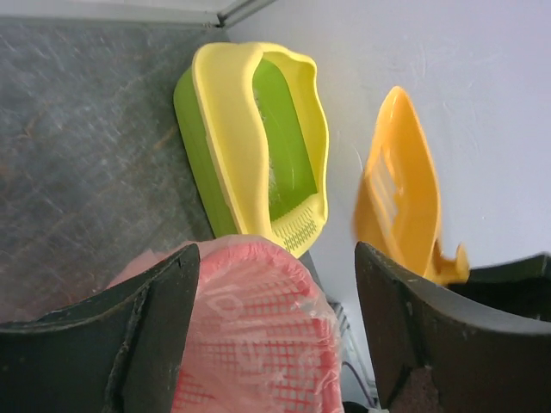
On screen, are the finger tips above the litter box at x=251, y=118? no
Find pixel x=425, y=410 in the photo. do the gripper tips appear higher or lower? higher
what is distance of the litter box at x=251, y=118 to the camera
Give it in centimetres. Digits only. 44.0
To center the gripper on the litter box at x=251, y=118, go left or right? left
